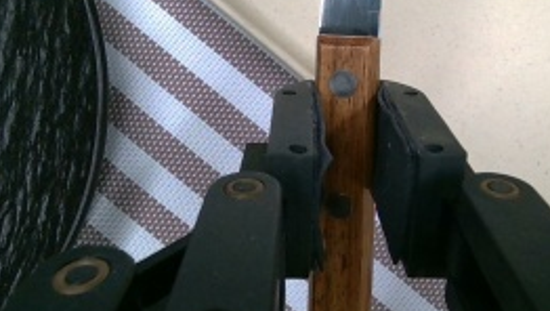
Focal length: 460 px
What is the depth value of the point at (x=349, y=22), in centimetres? Approximately 9.3 cm.
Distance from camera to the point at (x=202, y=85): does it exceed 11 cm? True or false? True
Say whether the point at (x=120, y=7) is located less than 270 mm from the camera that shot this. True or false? True
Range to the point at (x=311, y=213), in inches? It's roughly 3.1 in from the lens.
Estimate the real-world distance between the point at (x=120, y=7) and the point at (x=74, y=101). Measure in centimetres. Approximately 4.1 cm.
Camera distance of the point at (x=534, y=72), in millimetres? Looks like 160 mm.
